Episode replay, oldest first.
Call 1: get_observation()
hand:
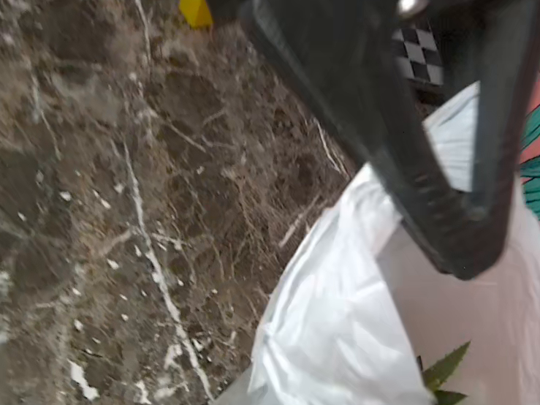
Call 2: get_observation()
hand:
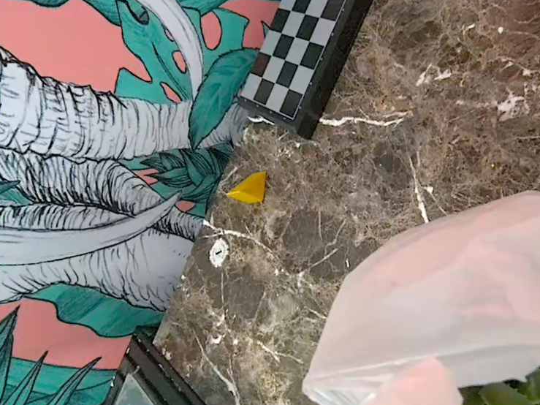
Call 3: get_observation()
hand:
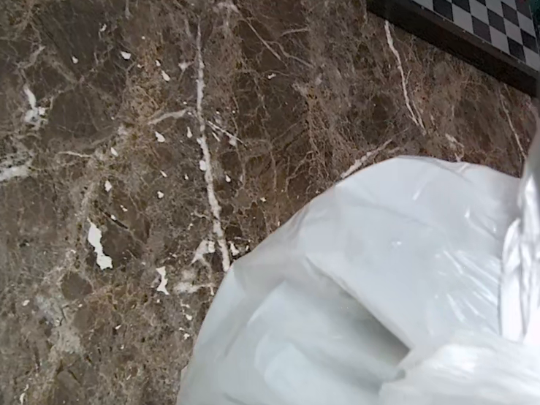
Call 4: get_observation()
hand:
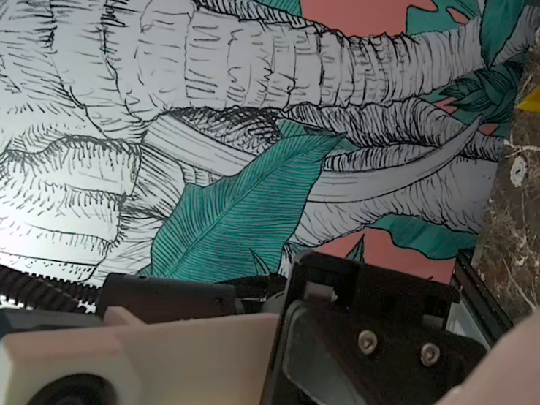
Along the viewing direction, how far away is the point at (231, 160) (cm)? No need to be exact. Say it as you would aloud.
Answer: seventy-three centimetres
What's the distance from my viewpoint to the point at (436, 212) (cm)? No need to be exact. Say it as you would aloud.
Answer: seventy-five centimetres
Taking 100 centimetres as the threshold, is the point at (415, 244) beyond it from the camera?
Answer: no
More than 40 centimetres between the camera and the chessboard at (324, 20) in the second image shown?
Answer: yes
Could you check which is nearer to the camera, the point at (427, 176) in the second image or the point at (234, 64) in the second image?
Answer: the point at (427, 176) in the second image
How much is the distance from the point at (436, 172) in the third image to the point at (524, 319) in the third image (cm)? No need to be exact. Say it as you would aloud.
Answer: four centimetres
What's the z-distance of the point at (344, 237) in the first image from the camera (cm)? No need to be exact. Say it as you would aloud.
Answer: eleven centimetres
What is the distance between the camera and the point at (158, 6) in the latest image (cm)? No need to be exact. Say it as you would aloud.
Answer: sixty-six centimetres
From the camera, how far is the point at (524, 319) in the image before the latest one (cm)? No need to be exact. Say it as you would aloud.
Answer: nine centimetres
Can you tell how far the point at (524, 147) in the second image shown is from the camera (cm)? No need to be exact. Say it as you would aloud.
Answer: forty-four centimetres
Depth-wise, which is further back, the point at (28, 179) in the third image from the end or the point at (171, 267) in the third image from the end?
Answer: the point at (171, 267) in the third image from the end
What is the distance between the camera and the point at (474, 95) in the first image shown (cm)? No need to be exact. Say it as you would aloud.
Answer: twelve centimetres
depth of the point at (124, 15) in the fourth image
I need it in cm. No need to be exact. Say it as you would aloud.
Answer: sixty-seven centimetres
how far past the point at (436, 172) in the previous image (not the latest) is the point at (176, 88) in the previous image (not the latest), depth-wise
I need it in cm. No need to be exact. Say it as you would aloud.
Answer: thirty-one centimetres
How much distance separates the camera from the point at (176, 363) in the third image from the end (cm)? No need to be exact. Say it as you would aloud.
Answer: seventy-four centimetres
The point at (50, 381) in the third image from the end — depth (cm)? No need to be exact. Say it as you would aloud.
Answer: seventy-seven centimetres
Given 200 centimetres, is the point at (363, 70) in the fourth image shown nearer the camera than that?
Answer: yes
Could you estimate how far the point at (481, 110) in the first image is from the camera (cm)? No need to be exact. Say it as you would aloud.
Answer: eleven centimetres
